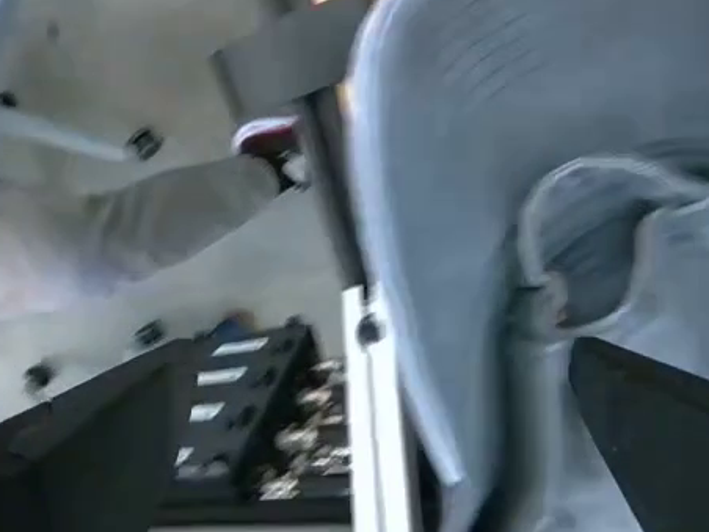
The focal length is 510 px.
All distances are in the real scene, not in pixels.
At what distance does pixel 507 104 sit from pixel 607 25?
3.0 cm

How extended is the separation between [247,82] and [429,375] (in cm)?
12.4

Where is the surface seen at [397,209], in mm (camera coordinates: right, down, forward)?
(10, -14, 123)

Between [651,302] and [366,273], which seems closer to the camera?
[651,302]

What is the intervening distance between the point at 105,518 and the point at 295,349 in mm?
357

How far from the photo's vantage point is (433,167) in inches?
5.10

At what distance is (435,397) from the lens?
140 mm

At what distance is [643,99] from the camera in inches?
5.82

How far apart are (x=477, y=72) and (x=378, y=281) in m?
0.06

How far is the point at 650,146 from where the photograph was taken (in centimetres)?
15.8

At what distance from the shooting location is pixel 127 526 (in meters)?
0.08

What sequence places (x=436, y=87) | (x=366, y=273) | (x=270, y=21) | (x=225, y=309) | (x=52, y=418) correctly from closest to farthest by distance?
(x=52, y=418) → (x=436, y=87) → (x=270, y=21) → (x=366, y=273) → (x=225, y=309)

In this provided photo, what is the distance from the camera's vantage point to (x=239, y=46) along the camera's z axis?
18.2 centimetres

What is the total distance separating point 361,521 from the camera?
17.2 centimetres

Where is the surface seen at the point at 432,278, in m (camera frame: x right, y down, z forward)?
(0.020, 0.003, 0.135)

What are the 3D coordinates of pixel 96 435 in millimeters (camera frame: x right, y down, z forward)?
(-36, 23, 68)

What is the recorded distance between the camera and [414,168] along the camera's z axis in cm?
12.5

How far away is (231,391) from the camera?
38.2 cm

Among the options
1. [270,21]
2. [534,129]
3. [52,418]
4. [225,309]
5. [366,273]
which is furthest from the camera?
[225,309]

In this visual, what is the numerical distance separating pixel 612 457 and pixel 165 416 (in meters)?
0.08

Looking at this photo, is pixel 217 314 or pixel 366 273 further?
pixel 217 314

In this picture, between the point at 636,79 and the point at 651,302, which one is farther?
the point at 651,302
